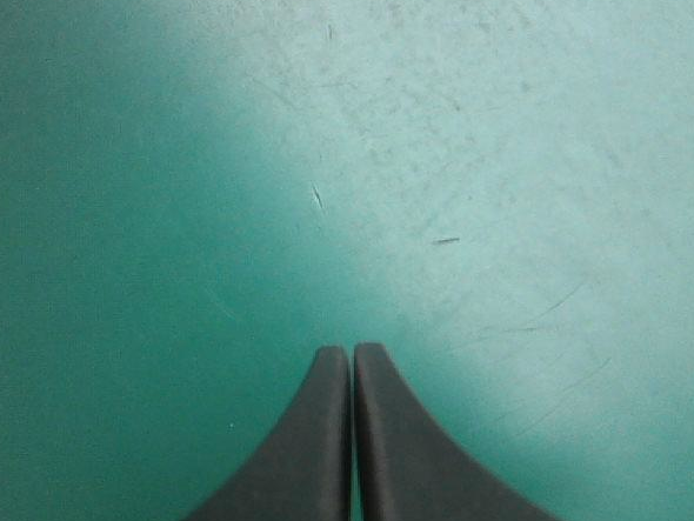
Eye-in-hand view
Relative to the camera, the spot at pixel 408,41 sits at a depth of 22.3 cm.
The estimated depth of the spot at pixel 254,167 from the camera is 22.4 cm.
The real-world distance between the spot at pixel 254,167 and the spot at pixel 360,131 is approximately 4.3 cm.
